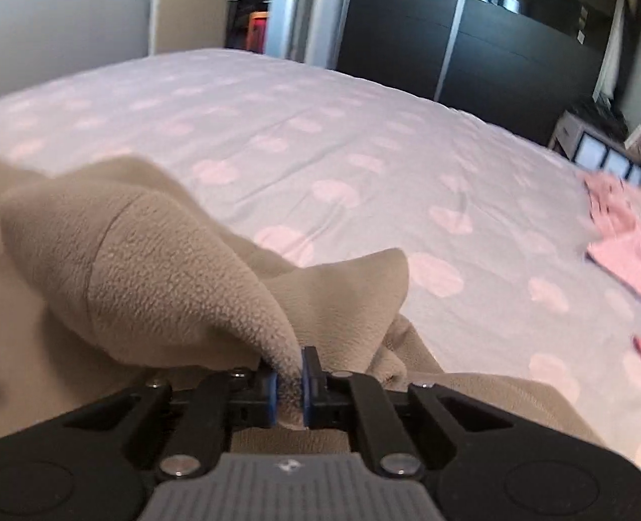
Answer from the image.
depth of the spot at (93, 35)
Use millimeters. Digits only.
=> 1523
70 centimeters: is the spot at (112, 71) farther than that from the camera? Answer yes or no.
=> yes
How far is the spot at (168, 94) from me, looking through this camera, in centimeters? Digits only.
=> 88.2
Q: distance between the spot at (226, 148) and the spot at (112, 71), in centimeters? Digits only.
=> 81.7
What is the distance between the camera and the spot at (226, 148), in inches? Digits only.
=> 25.9
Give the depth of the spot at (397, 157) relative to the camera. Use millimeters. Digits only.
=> 783
